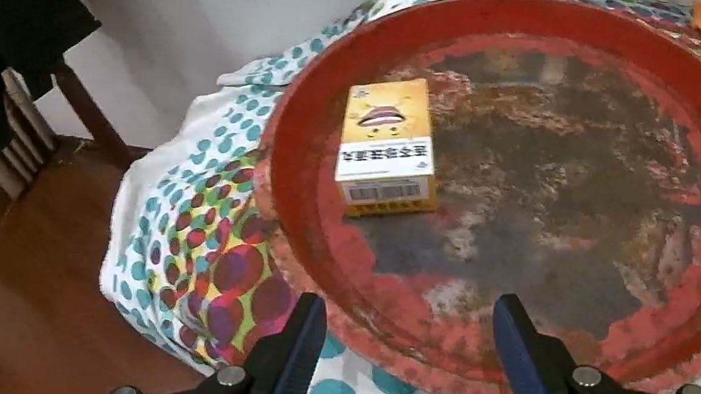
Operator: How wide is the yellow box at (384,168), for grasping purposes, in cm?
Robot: 5.0 cm
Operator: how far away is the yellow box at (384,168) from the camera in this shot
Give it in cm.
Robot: 19.4 cm
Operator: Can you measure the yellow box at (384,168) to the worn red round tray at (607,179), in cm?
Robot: 13.2 cm
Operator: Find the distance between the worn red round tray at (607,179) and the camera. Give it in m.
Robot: 0.209 m
